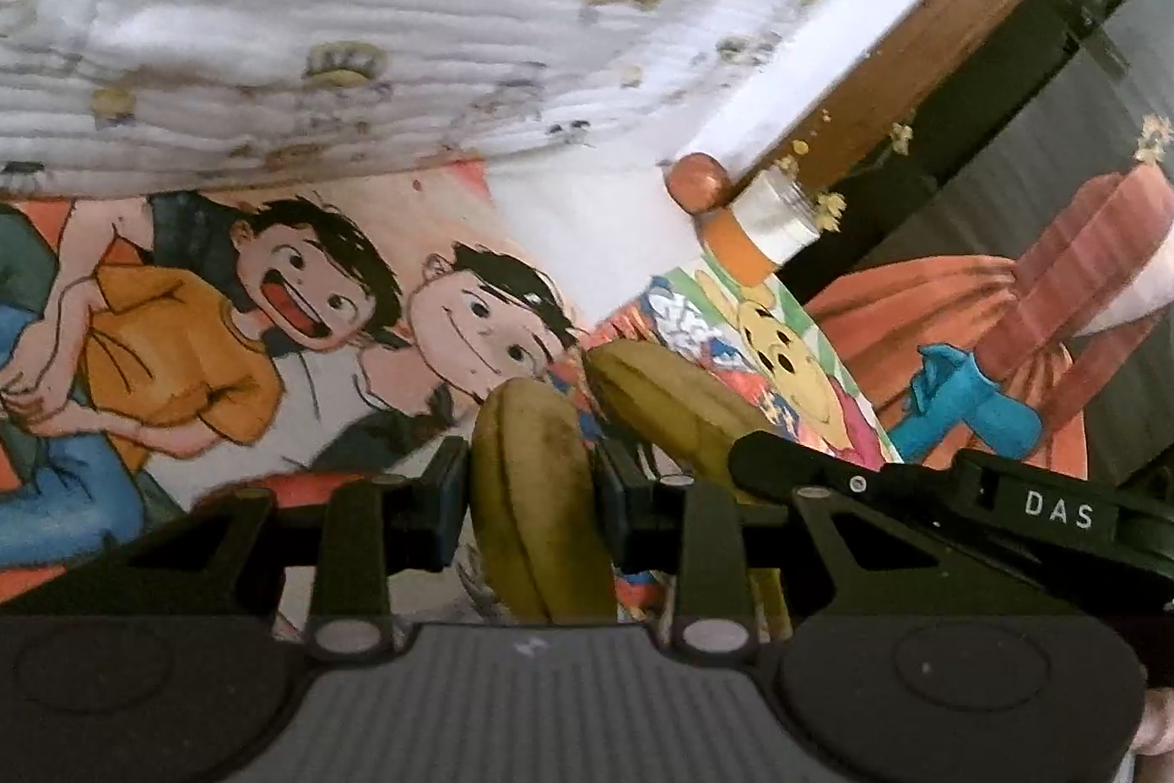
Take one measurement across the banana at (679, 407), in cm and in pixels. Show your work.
True span ≈ 3.2 cm
Edge pixels: (655, 444), (706, 370)
Apparent span = sqrt((706 - 655)^2 + (444 - 370)^2) = 90 px
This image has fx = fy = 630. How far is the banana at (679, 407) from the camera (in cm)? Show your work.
Distance from the camera = focal length * true span / apparent span = 630 * 3.2 / 90 = 22.4 cm
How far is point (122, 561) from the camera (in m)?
0.07
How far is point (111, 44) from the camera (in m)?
0.13
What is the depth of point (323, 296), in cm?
24.8
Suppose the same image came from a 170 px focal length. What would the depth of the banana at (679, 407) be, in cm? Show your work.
Distance from the camera = focal length * true span / apparent span = 170 * 3.2 / 90 = 6.0 cm
